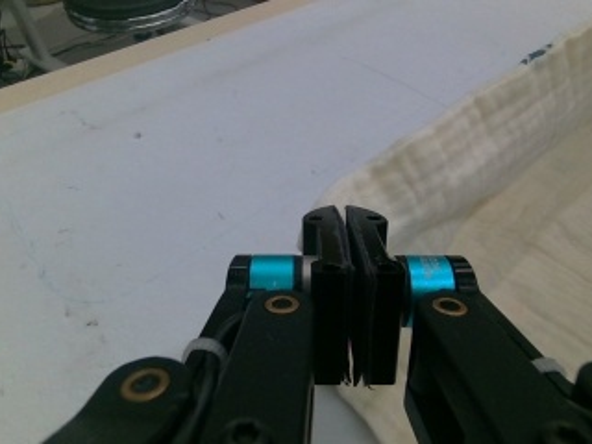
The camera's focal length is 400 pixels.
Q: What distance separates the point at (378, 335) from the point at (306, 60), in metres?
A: 0.327 metres
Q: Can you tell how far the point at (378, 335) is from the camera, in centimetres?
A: 8.0 centimetres
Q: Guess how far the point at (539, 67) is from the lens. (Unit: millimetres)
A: 204 millimetres
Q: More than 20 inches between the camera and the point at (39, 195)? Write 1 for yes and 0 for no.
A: 0
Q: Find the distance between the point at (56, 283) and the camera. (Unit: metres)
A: 0.197 metres
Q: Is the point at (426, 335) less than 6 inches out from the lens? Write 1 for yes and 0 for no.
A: 1
